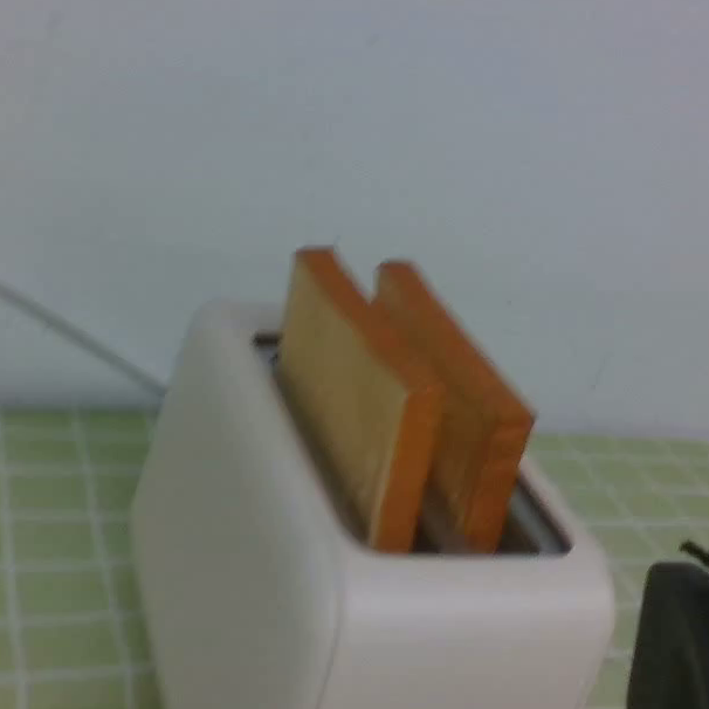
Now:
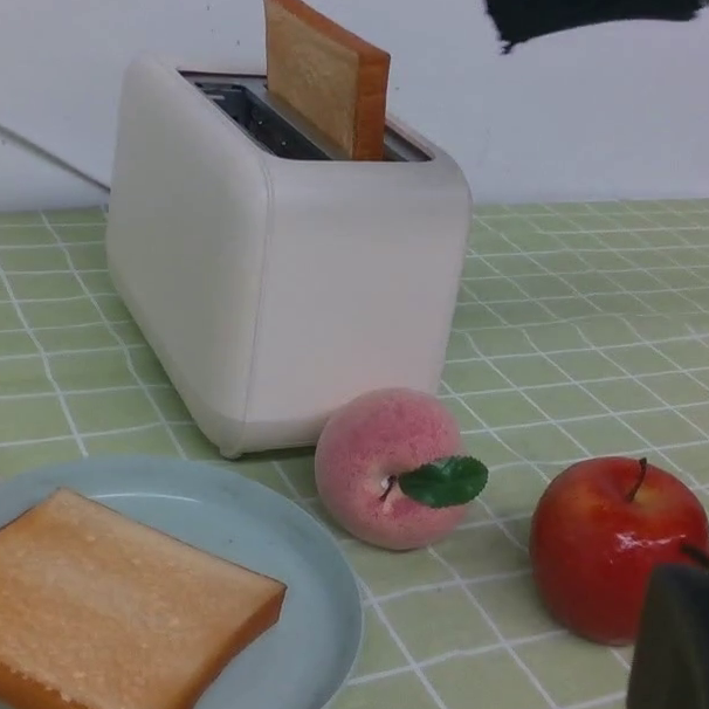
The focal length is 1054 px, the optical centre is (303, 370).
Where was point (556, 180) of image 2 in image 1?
[679, 425]
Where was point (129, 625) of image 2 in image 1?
out of view
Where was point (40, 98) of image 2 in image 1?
[95, 291]
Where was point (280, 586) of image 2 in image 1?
out of view
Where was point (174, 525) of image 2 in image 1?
out of view
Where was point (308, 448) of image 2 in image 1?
out of view
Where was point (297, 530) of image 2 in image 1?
out of view
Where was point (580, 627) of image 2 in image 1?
out of view
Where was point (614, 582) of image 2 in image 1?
out of view
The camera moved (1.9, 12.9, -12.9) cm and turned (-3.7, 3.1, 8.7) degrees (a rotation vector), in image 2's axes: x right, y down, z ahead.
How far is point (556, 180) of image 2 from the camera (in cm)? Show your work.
Match in image 1: (679, 425)
Lens distortion: small
Corrected for the turn = (679, 425) rotated by (3.7, -3.1, -8.7) degrees = (615, 305)
Disparity in y = 305 - 180 = 125 px
Pixels from centre = 305 - 370 = -65 px
Depth = (focal length × move down - pixels from centre × move ahead) / disparity = (1054 × 12.9 - (-65) × (-12.9)) / 125 = (13596.6 - 838.5) / 125 = 12758.1 / 125 = 102.1 cm
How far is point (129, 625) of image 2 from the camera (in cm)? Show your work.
Match in image 1: out of view, so can't triangulate
Estimated depth ≈ 39.6 cm
